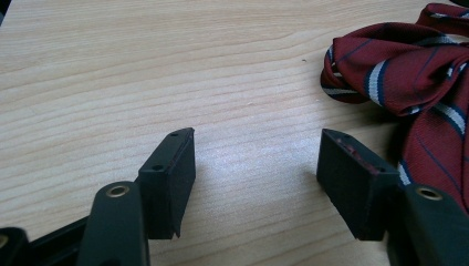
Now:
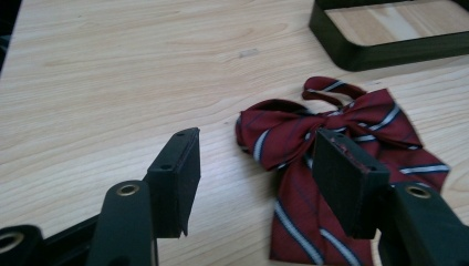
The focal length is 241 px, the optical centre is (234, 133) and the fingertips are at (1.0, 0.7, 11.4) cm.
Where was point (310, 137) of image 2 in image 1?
[452, 75]
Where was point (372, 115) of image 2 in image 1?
out of view
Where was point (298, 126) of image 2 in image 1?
[432, 59]
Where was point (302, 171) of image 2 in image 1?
[434, 124]
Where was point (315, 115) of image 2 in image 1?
[458, 45]
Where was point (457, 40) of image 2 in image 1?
out of view
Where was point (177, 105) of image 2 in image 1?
[236, 35]
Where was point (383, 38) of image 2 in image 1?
out of view
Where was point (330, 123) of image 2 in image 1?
out of view
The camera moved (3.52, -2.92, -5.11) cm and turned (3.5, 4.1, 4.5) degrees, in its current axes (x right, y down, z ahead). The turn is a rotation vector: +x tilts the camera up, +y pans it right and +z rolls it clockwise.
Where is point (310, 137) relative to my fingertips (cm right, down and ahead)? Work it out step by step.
In image 1: (452, 75)
Lens distortion: small
Without the rotation = (452, 75) rotated by (-3.5, -4.1, -4.5) degrees = (416, 78)
Disparity in x = 416 − 310 = 106 px
Pixels from centre = 416 − 234 = 182 px
Depth = (focal length × move right − pixels from centre × move ahead) / disparity = (241 × 3.52 − 182 × (-5.11)) / 106 = (848.32 − (-930.02)) / 106 = 1778.34 / 106 = 16.8 cm
Right of the camera = (x − centre x) × depth / focal length = (310 − 234) × 16.8 / 241 = 5.3 cm
Down from the camera = (y − centre y) × depth / focal length = (137 − 133) × 16.8 / 241 = 0.3 cm
From the fingertips = (right, down, depth) − fingertips = (5.3, 0.3, 16.8) − (1.0, 0.7, 11.4) = (4.3, -0.4, 5.4) cm
Between the fingers? no
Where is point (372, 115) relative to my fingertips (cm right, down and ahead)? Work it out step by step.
In image 1: out of view, so can't triangulate
Estimated depth ≈ 17.5 cm
Right of the camera = (x − centre x) × depth / focal length = (372 − 234) × 17.5 / 241 = 10.0 cm
Down from the camera = (y − centre y) × depth / focal length = (115 − 133) × 17.5 / 241 = -1.3 cm
From the fingertips = (right, down, depth) − fingertips = (10.0, -1.3, 17.5) − (1.0, 0.7, 11.4) = (9.0, -2.0, 6.1) cm
Between the fingers? no
